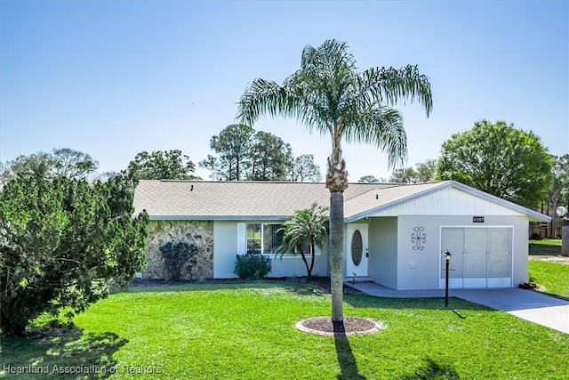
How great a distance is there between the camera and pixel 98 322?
8672mm

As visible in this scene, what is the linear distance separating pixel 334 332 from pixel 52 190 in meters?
5.62

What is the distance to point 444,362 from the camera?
668cm

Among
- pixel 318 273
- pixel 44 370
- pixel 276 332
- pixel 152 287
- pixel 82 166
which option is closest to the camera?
pixel 44 370

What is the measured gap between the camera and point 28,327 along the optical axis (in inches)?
320

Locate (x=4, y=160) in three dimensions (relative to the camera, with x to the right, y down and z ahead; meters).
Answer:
(-26.44, -2.77, 40.84)

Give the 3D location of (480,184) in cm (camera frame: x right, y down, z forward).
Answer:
(1358, -37, 3002)

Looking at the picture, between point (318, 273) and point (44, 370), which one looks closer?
point (44, 370)

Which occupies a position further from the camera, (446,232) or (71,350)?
(446,232)

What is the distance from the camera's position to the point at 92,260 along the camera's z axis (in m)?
7.20

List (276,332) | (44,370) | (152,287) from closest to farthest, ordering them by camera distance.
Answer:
1. (44,370)
2. (276,332)
3. (152,287)

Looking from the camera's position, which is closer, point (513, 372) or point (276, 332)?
point (513, 372)

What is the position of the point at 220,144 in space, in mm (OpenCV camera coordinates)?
(-6657, -4683, 44750)

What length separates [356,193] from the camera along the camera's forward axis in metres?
19.6

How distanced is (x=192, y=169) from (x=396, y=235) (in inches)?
1264

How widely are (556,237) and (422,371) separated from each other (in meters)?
35.8

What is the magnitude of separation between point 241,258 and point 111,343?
7.82 metres

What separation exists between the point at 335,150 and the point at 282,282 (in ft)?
22.7

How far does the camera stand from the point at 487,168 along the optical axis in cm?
2986

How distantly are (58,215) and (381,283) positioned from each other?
408 inches

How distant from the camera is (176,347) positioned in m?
7.09

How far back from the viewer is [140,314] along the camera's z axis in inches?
371

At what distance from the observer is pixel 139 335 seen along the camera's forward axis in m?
7.76
